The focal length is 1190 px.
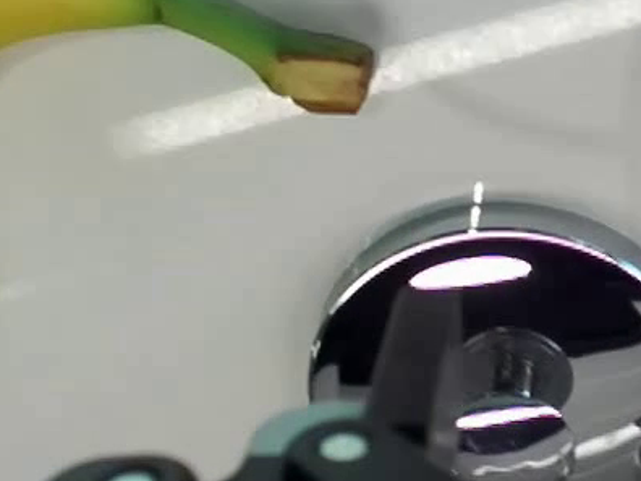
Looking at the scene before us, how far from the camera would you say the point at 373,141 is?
1.167 feet

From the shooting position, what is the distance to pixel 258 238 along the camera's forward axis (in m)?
0.380

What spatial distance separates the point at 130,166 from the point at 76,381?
8.7 cm

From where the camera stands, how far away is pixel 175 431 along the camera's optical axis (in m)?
0.425

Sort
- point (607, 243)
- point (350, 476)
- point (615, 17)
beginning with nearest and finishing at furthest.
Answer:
point (350, 476), point (615, 17), point (607, 243)

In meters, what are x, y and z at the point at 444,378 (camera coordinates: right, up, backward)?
(0.014, -0.016, -0.136)

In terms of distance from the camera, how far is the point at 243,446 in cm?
42.4

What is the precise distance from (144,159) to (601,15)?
0.144m

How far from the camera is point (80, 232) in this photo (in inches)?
15.39

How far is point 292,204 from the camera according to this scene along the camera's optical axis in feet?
1.220

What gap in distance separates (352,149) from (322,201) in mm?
20

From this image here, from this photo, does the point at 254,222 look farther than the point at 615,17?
Yes

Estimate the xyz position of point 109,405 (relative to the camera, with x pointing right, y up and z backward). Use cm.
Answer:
(-6.9, -5.6, -42.5)

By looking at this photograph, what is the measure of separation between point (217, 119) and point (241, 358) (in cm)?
8.6

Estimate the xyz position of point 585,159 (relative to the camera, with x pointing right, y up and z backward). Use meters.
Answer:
(0.078, 0.024, -0.344)

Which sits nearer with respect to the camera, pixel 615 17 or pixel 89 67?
pixel 615 17

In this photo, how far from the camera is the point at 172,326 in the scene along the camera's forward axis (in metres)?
0.403

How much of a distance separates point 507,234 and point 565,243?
18 mm

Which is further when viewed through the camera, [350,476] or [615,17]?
[615,17]

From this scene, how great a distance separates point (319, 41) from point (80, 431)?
17.9 cm

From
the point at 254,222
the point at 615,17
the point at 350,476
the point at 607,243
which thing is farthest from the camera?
the point at 254,222

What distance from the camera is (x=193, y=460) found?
0.431 metres

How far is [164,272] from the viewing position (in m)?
0.393
